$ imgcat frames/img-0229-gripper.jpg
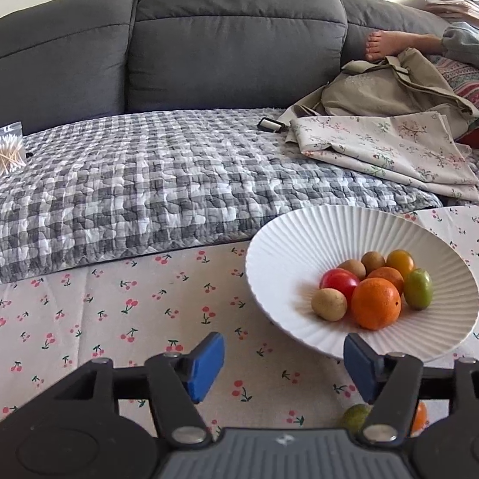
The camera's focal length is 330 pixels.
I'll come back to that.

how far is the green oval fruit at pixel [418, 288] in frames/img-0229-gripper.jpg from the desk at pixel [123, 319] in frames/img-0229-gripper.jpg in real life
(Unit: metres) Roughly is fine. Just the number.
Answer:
0.26
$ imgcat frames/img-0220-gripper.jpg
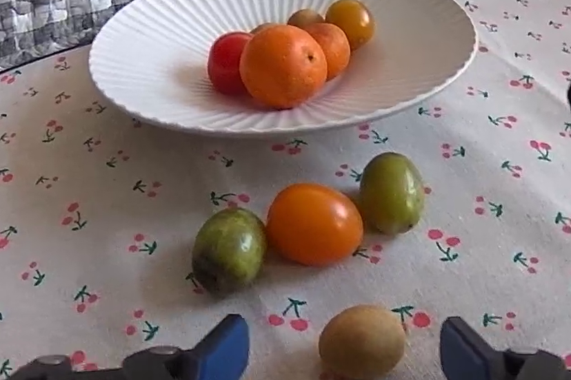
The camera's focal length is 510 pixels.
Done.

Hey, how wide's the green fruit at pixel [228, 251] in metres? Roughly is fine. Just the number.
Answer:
0.03
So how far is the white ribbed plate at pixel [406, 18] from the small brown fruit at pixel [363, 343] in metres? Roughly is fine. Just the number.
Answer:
0.22
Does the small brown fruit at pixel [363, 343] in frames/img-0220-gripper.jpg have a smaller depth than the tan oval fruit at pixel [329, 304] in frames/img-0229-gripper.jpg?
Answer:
Yep.
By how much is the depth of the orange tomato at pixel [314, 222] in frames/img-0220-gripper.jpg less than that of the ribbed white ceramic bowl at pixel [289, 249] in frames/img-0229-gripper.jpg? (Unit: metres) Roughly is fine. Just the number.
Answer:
0.12
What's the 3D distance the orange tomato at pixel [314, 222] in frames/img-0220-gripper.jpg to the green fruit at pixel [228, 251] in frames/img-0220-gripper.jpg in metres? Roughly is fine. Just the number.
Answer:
0.03
